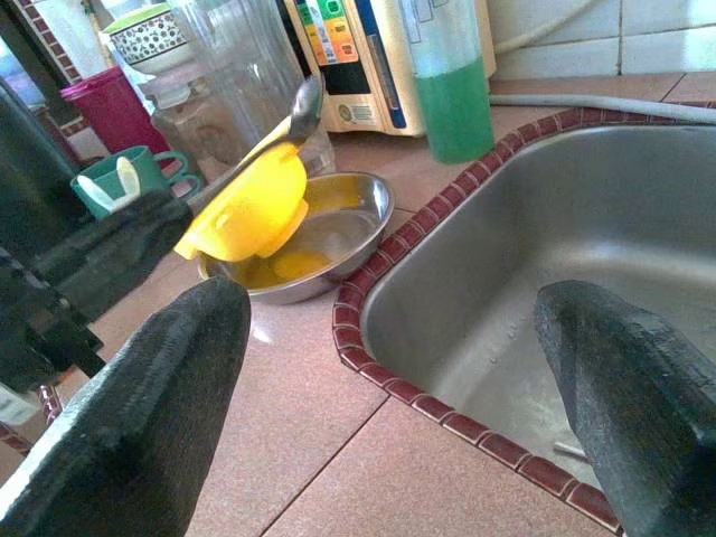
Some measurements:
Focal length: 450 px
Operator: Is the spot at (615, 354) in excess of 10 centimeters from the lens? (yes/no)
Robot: No.
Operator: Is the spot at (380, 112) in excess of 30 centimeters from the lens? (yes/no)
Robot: Yes.
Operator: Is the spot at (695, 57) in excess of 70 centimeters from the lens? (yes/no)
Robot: No.
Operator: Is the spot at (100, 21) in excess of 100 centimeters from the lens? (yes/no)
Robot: No.
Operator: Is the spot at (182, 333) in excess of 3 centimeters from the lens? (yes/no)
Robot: Yes.
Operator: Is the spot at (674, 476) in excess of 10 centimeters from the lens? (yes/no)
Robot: No.
